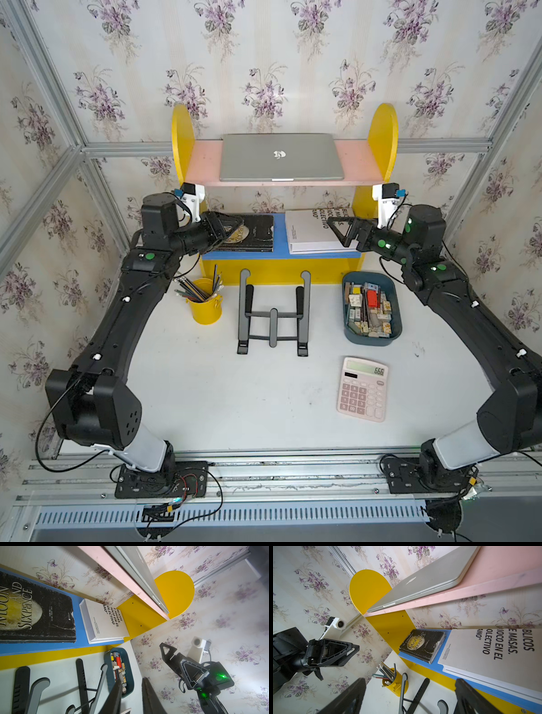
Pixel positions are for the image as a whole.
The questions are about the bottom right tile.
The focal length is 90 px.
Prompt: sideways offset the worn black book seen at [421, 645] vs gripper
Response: right by 6.0 cm

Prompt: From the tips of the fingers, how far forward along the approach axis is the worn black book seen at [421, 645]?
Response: 31.3 cm

